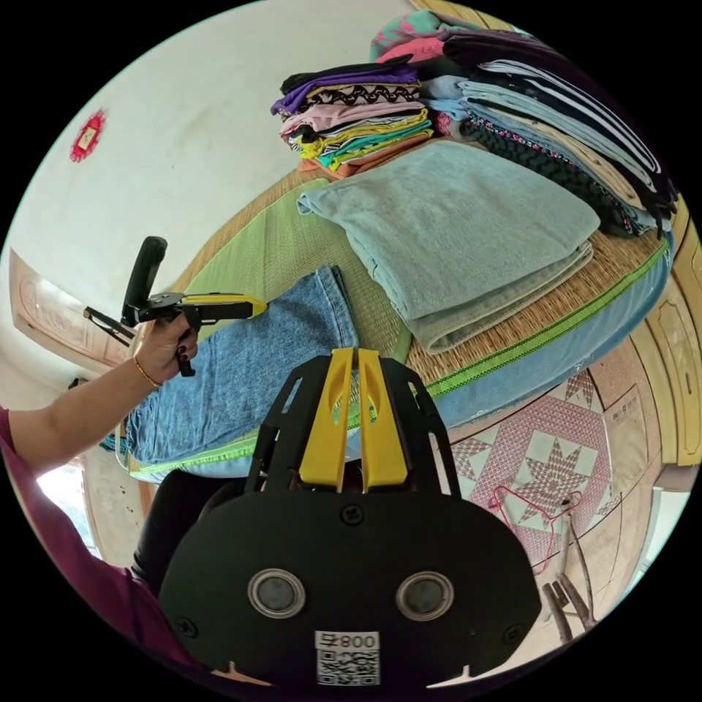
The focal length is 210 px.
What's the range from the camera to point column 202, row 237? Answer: About 88.8 centimeters.
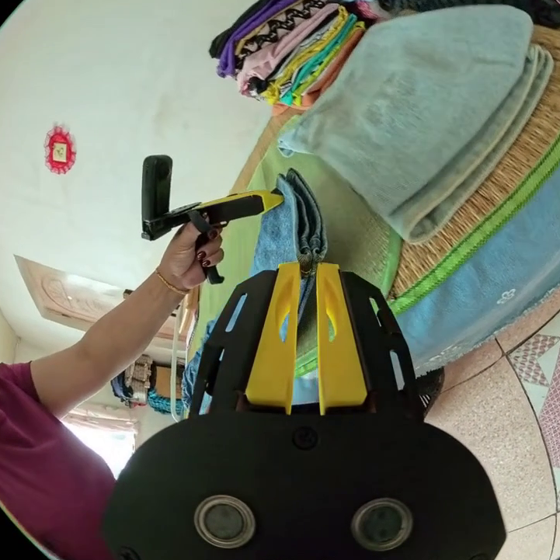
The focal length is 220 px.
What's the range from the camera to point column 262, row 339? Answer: About 7.9 centimeters.
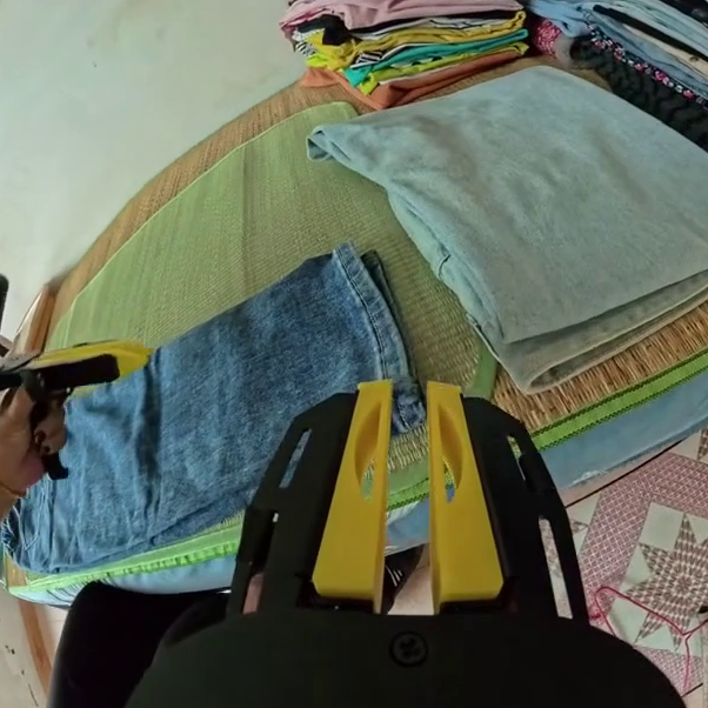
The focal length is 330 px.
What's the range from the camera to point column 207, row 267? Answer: About 50.6 centimeters.
